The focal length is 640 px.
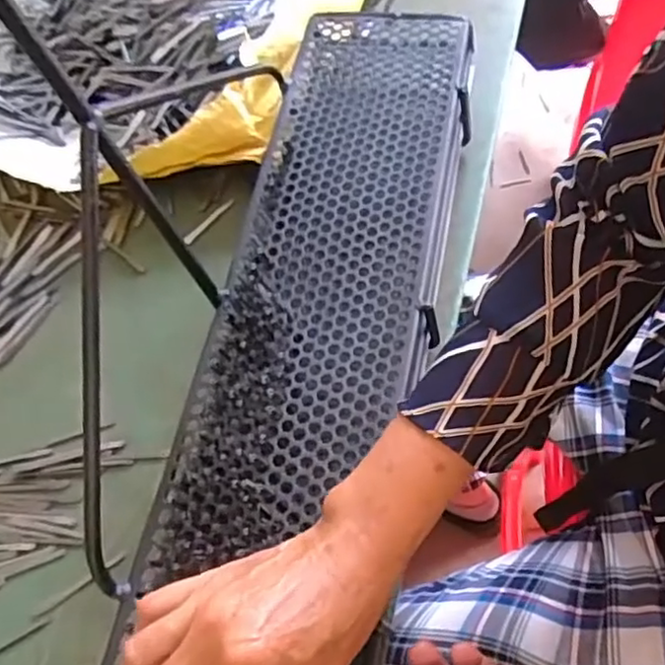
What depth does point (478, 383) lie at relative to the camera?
1.047ft

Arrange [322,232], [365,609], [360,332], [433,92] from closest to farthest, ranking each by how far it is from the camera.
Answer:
[365,609] < [360,332] < [322,232] < [433,92]

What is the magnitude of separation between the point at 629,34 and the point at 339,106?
74.7cm

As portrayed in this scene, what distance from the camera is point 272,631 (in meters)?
0.280

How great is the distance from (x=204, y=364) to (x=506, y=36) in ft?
1.581

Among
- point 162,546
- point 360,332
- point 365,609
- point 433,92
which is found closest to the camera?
point 365,609

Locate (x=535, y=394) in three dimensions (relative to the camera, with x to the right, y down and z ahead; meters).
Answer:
(0.106, 0.032, 0.319)

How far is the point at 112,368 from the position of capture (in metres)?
0.579

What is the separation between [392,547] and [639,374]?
23.7cm

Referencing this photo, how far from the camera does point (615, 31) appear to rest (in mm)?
1113

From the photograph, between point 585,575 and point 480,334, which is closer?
point 480,334

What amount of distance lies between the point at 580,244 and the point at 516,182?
114.9 centimetres

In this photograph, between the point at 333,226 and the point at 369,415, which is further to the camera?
the point at 333,226

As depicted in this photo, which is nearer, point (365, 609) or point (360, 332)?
point (365, 609)

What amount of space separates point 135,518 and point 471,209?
0.365 metres

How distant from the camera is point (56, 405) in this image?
0.576 m

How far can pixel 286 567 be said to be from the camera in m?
0.305

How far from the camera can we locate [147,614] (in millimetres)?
316

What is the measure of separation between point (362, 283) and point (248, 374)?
103 millimetres

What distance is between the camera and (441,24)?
603 mm

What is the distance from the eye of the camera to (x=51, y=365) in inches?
23.49

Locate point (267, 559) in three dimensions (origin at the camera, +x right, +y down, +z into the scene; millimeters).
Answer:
(-29, 111, 316)

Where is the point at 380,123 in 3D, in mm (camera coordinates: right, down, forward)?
(45, -168, 554)
